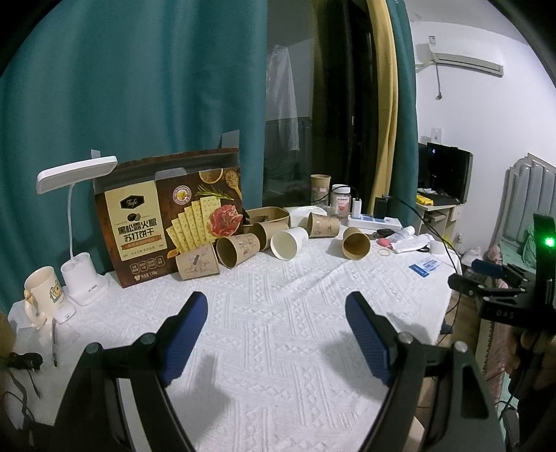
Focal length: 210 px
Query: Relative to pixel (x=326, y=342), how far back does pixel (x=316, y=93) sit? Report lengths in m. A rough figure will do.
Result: 0.86
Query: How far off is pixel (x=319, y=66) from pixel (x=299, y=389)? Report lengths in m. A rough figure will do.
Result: 1.56
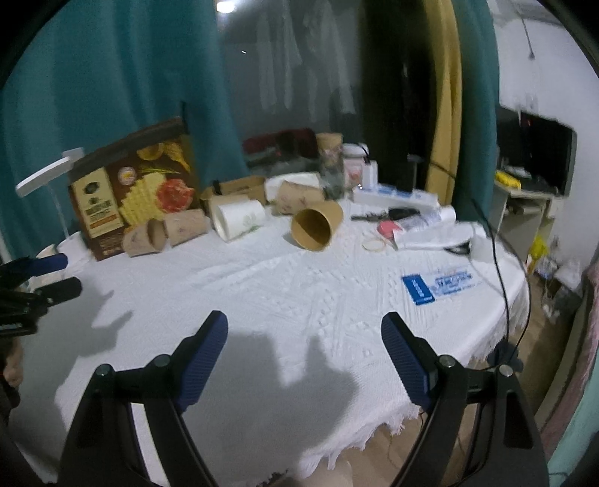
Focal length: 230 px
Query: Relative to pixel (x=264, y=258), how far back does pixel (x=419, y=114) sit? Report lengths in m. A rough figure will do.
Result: 0.42
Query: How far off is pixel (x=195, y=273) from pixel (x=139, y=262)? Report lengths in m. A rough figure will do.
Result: 0.17
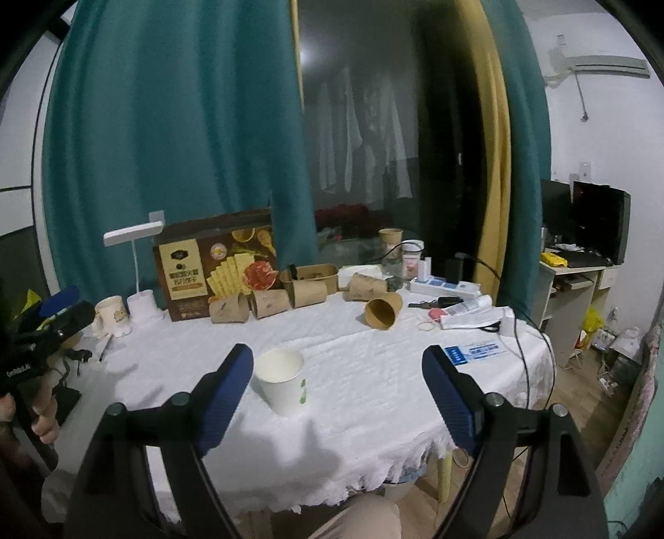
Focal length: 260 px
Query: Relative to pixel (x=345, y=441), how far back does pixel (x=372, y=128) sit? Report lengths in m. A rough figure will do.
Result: 0.87
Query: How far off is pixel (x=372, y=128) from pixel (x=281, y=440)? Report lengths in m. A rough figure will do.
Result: 1.35
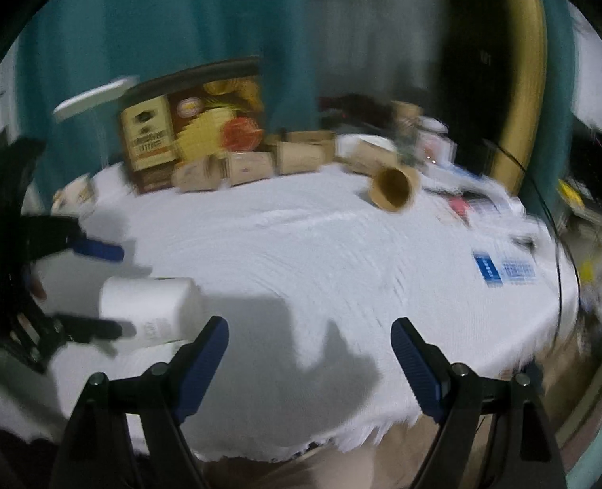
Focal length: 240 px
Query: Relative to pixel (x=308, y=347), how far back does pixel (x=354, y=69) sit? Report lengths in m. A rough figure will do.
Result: 0.59
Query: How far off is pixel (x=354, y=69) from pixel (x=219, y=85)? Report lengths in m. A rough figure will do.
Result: 0.68
